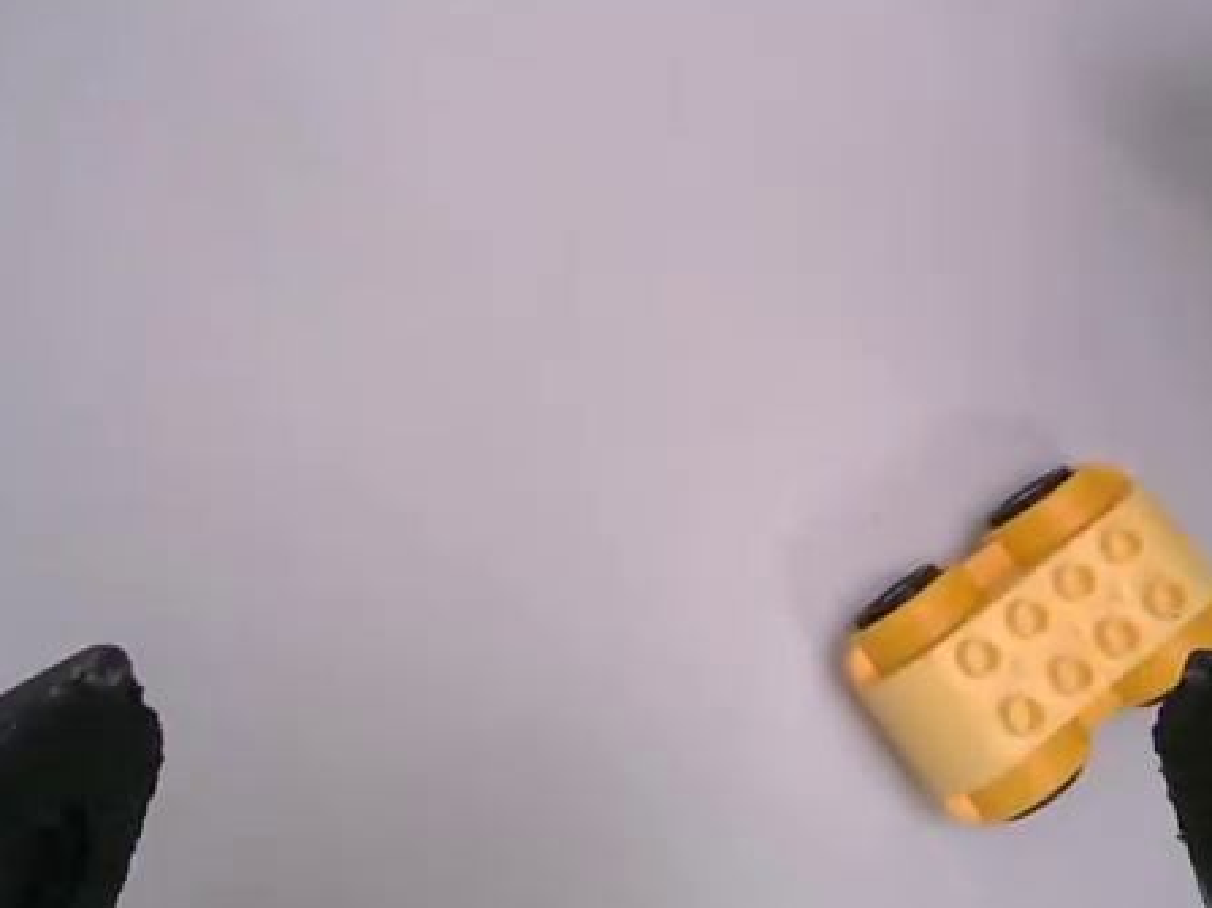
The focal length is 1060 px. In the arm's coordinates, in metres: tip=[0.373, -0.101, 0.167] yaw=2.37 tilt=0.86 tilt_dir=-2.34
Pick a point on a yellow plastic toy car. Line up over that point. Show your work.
Yellow plastic toy car: at (988, 662)
Spot straight below the gripper: (652, 756)
Error right in the image ≈ 0.080 m
Error up in the image ≈ 0.019 m
Image right, in the arm's axes = (cos(yaw), sin(yaw)) = (cos(2.37), sin(2.37)) = (-0.717, 0.697)
Image up, in the arm's axes = (-sin(yaw), cos(yaw)) = (-0.697, -0.717)
Move = error right × image right + error up × image up = 0.080 × (-0.717, 0.697) + 0.019 × (-0.697, -0.717) = (-0.071, 0.042) m
New position = tip + move = (0.373, -0.101) + (-0.071, 0.042) = (0.302, -0.059) m
Distance to move = √((-0.071)² + 0.042²) = 0.082 m
Lined up already (within 0.02 m)? 0.082 ≥ 0.02, so no
